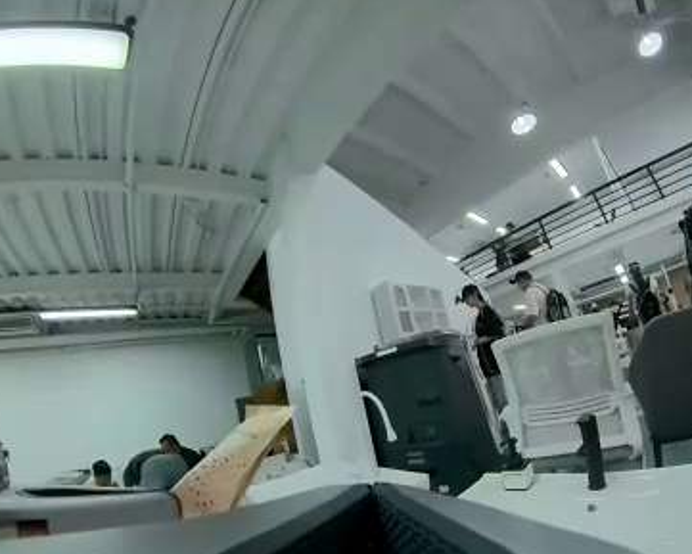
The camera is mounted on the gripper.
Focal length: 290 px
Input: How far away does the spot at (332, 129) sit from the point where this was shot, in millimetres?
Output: 1748
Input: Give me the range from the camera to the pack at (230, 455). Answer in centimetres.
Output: 15.9
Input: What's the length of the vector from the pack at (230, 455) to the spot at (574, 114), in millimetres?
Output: 6953
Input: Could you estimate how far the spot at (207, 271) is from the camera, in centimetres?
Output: 356.6
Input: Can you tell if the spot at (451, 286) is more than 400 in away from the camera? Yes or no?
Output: No.
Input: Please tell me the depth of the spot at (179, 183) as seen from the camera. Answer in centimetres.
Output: 197.9
